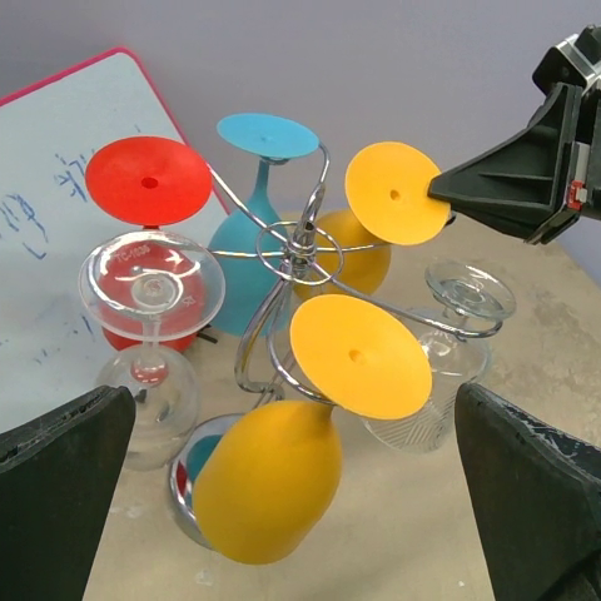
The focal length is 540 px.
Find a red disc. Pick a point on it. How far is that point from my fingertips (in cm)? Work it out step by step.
Where the fingertips would meet: pixel (291, 396), depth ≈ 14.8 cm
Red disc: pixel (147, 172), depth ≈ 33.2 cm
Ahead = object depth − fingertip depth = 33.2 − 14.8 = 18.4 cm
Right of the fingertips ≈ -9.9 cm
Down from the fingertips ≈ -10.8 cm
Distance = √(ahead² + right² + down²) = √(18.4² + (-9.9)² + (-10.8)²) = 23.5 cm
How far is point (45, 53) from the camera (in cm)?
60.9
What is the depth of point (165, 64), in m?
0.668
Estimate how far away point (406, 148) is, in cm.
36.9
